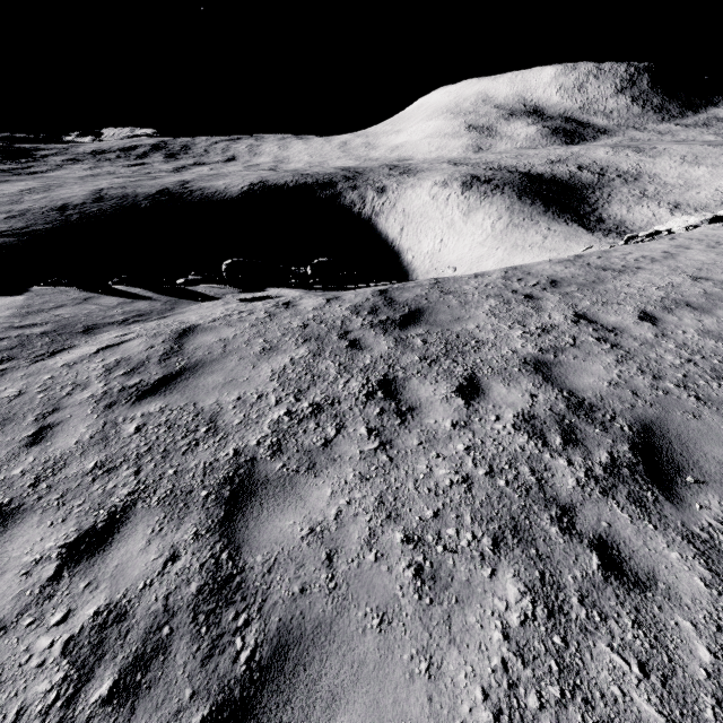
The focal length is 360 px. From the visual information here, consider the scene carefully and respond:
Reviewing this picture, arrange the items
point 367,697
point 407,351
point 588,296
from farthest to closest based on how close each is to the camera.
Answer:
point 588,296, point 407,351, point 367,697

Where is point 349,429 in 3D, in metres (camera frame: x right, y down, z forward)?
(-0.13, 0.77, 4.05)

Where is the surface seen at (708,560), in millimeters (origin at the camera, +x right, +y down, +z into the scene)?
(2575, 1478, 2680)

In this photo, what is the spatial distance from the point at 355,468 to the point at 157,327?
5777 mm

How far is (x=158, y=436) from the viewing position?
13.3 ft

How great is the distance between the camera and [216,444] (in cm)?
392

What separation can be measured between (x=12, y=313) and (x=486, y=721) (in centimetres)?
1081

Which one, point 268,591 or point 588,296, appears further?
point 588,296

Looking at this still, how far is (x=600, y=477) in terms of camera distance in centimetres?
337

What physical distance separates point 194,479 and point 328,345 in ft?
9.61

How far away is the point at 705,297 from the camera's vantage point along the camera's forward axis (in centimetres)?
699

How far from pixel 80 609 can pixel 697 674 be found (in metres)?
3.96

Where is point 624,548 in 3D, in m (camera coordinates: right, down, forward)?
(2.02, 1.44, 2.78)

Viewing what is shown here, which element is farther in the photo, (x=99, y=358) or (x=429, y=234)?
(x=429, y=234)

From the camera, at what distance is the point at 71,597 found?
8.55 feet

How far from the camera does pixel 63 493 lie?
11.2 feet

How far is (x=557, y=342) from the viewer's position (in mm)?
5621

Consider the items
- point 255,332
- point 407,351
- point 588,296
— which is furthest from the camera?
point 588,296

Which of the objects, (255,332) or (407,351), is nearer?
(407,351)

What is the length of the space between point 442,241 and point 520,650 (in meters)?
75.1

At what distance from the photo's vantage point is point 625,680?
210 centimetres

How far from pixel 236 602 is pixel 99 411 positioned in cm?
327

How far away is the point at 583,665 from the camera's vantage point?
217 centimetres
